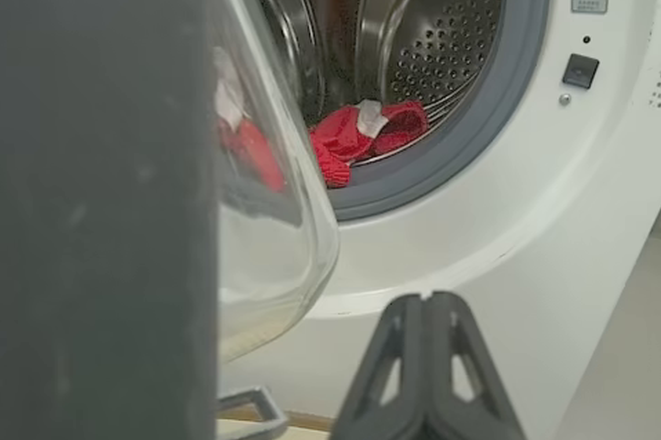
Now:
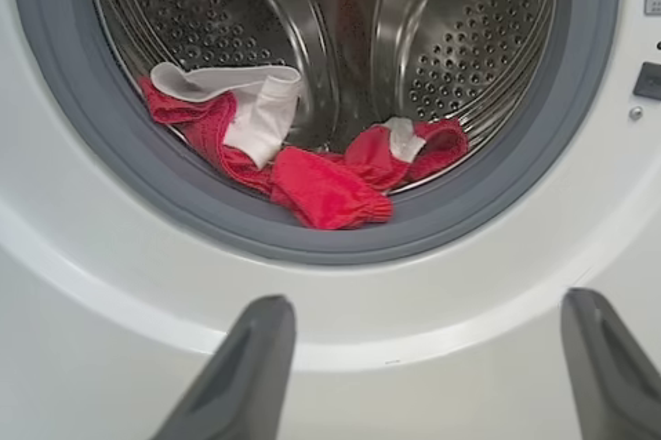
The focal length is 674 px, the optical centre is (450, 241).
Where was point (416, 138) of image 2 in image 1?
[380, 117]
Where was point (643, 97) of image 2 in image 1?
[571, 85]
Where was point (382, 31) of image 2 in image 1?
[367, 24]
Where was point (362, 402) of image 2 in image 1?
[316, 351]
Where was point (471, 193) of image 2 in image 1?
[417, 164]
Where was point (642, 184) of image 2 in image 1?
[570, 164]
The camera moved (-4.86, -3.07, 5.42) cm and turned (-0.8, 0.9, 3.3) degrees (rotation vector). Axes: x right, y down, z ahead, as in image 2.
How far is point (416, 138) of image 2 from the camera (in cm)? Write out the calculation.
Same point in image 1: (380, 117)
Lens distortion: small
Corrected for the turn = (380, 117) rotated by (0.8, -0.9, -3.3) degrees = (362, 112)
Shift in x = 362 - 416 = -54 px
Pixels from centre = 362 - 450 = -88 px
Depth = (focal length * move right - pixels from centre * move ahead) / shift = (674 * (-4.86) - (-88) * 5.42) / (-54) = (-3275.64 - (-476.96)) / (-54) = -2798.68 / (-54) = 51.8 cm
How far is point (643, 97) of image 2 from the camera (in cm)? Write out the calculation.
Same point in image 1: (571, 85)
Lens distortion: small
Corrected for the turn = (571, 85) rotated by (0.8, -0.9, -3.3) degrees = (551, 69)
Shift in x = 551 - 643 = -92 px
Pixels from centre = 551 - 450 = 101 px
Depth = (focal length * move right - pixels from centre * move ahead) / shift = (674 * (-4.86) - 101 * 5.42) / (-92) = (-3275.64 - 547.42) / (-92) = -3823.06 / (-92) = 41.6 cm
